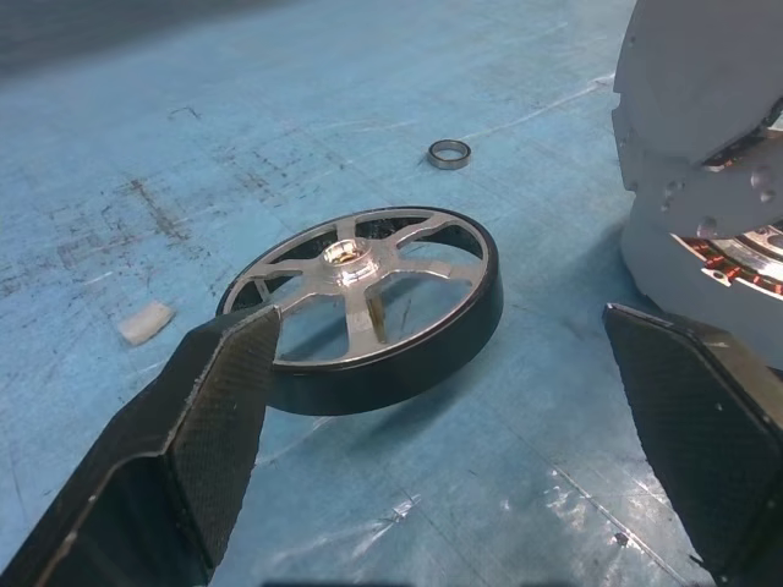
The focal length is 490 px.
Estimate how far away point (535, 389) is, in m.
0.144
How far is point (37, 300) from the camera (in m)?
0.178
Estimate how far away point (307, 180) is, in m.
0.222
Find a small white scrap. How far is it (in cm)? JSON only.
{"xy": [137, 329], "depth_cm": 16.3}
